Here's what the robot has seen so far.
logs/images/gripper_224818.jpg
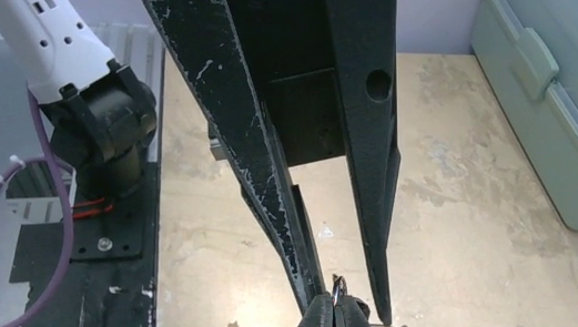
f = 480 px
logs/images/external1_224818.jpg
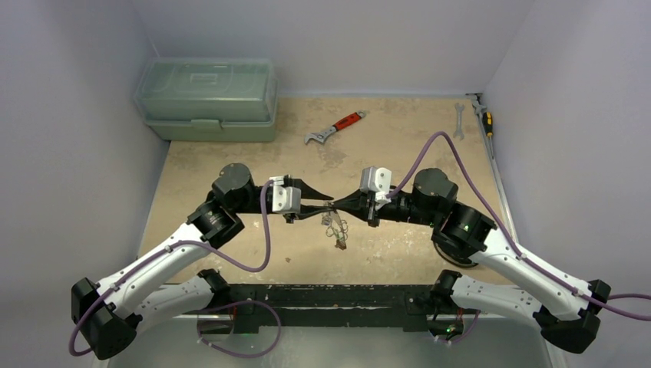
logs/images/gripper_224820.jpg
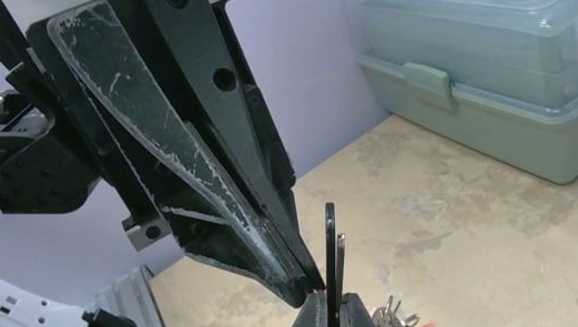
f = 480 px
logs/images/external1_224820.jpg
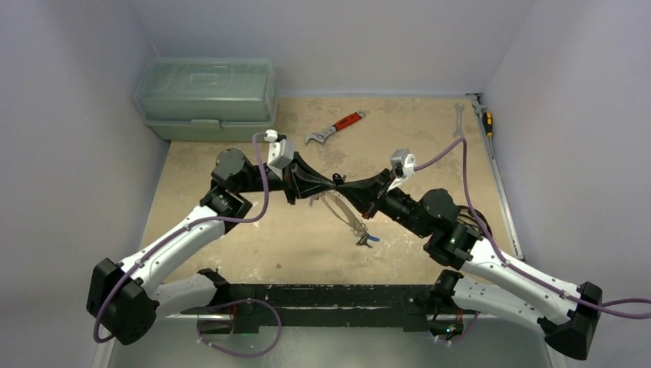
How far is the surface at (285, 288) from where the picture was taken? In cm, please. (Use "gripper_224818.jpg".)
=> It's about 49.2 centimetres away.
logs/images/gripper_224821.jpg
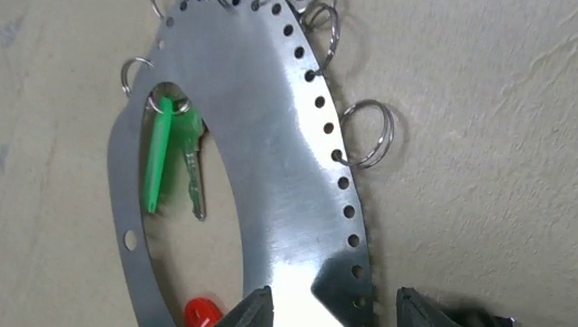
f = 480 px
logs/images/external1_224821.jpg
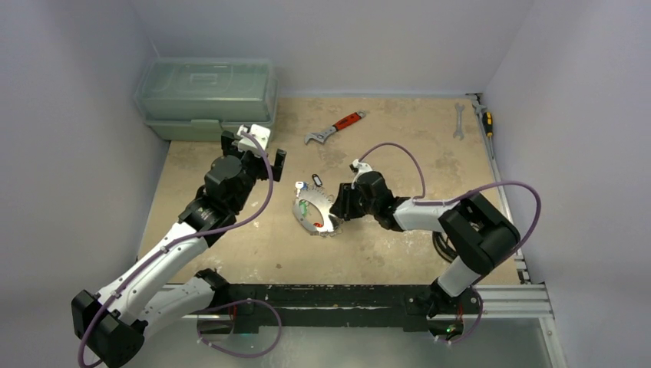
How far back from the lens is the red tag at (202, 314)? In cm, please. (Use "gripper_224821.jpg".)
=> Roughly 19.6 centimetres from the viewpoint.
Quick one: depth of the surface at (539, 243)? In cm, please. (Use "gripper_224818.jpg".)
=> Close to 55.5 centimetres.
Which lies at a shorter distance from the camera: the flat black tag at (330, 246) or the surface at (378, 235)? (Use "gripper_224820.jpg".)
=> The flat black tag at (330, 246) is closest.
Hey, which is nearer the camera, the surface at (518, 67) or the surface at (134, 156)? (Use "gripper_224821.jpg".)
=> The surface at (518, 67) is nearer the lens.
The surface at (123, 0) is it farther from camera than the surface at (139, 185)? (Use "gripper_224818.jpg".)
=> yes
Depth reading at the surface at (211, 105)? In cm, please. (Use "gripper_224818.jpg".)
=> It's about 15.0 centimetres away.
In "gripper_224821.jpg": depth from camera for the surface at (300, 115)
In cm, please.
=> That's 17.0 centimetres.
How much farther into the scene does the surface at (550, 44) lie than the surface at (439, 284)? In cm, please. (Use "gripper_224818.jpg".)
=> About 9.1 centimetres further away.
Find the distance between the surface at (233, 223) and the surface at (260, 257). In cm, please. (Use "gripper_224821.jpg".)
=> approx 2.1 centimetres
